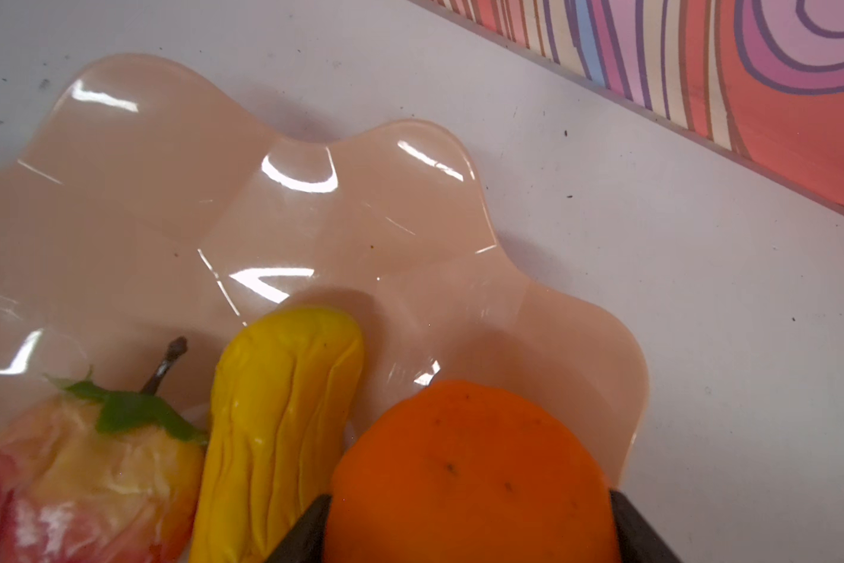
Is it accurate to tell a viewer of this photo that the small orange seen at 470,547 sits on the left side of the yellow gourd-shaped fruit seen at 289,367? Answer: no
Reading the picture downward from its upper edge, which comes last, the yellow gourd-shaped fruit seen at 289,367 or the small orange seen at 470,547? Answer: the small orange
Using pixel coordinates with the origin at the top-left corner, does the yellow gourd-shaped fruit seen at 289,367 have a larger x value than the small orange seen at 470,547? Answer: no
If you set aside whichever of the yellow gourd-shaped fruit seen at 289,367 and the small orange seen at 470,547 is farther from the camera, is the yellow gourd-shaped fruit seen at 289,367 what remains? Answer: no
